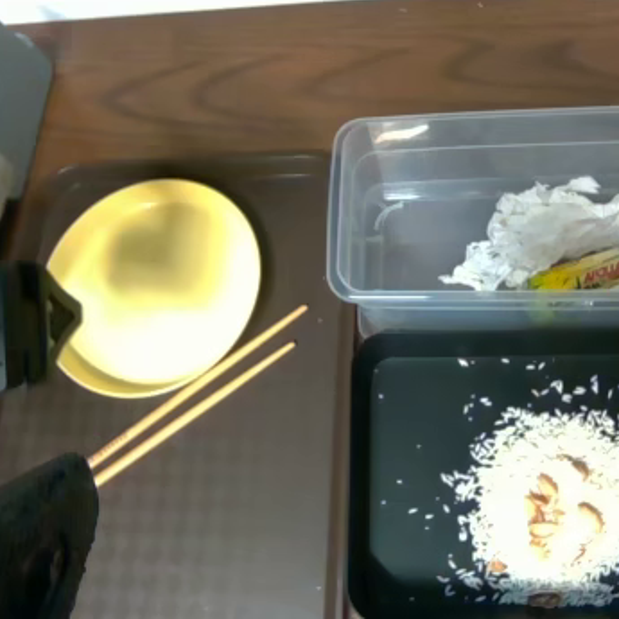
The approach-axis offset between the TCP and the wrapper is thirty-three centimetres.
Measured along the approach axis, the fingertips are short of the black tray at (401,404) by twenty-nine centimetres.
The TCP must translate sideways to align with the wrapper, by seventeen centimetres to the right.
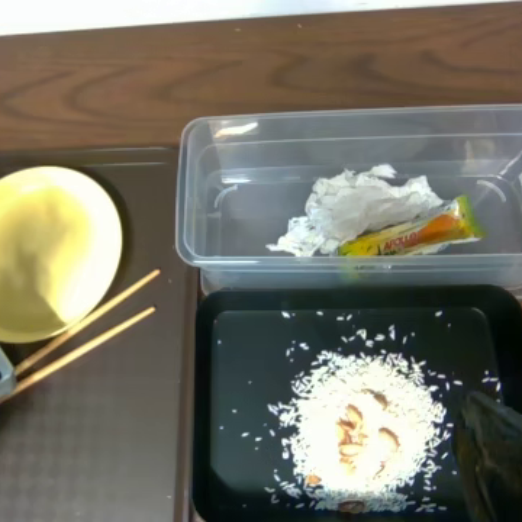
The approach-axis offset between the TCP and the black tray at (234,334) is thirty centimetres.
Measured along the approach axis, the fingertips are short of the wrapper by thirty-three centimetres.
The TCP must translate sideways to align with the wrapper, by seventeen centimetres to the right.
